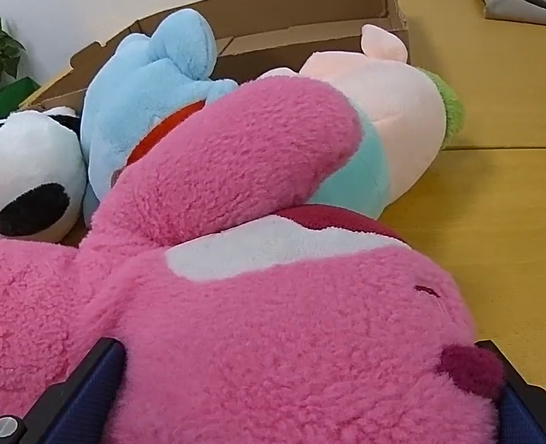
Q1. Give the pixel coordinates of an open cardboard box. Not visible? Then just say "NOT_FOUND".
A1. (x=302, y=4)

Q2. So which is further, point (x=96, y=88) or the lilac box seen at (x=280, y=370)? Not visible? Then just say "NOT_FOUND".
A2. NOT_FOUND

Q3. Depth reading at point (x=79, y=183) (centimeters)?
A3. 26.1 centimeters

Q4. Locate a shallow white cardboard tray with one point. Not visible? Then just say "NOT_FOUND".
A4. NOT_FOUND

